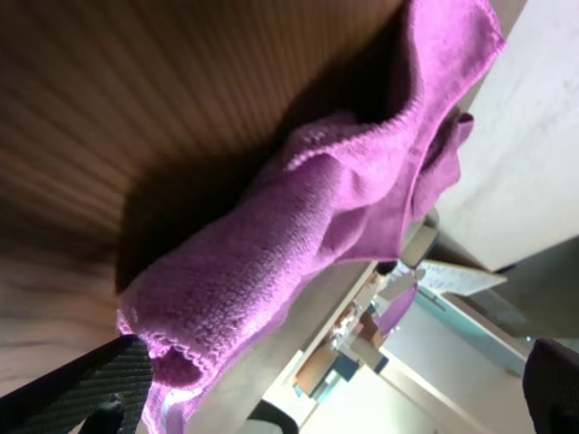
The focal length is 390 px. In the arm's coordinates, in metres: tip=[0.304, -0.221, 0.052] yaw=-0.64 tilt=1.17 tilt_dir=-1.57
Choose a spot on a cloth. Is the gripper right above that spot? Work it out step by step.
Cloth: pixel (356, 179)
Spot straight below the gripper: (144, 212)
Gap right in the image ≈ 0.064 m
Gap up in the image ≈ -0.061 m, after correcting for the viewing angle (in raw pixels, the point is above the landing spot)
Image right, in the arm's axes = (cos(yaw), sin(yaw)) = (cos(-0.64), sin(-0.64)) = (0.802, -0.597)
Image up, in the arm's axes = (-sin(yaw), cos(yaw)) = (0.597, 0.802)
Move = gap right × image right + gap up × image up = 0.064 × (0.802, -0.597) + (-0.061) × (0.597, 0.802) = (0.015, -0.087) m
Goal = tip + move = (0.304, -0.221) + (0.015, -0.087) = (0.319, -0.308) m
Length of the move = √(0.015² + (-0.087)²) = 0.088 m
Lined up (within 0.02 m)? 0.088 ≥ 0.02, so no
